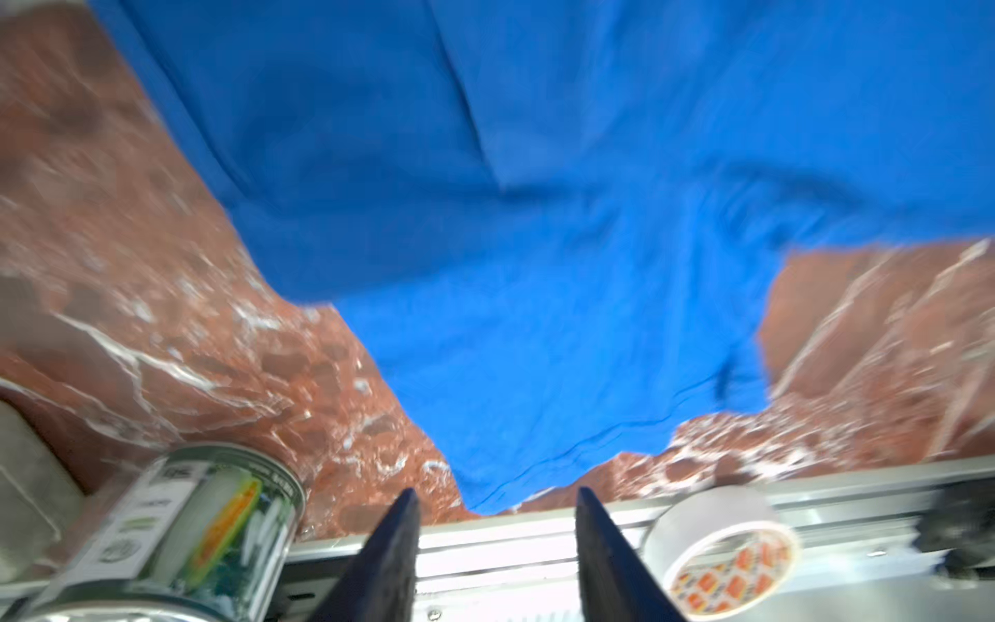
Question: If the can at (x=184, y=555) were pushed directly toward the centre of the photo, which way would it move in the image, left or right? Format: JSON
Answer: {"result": "right"}

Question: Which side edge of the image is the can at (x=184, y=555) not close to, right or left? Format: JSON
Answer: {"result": "right"}

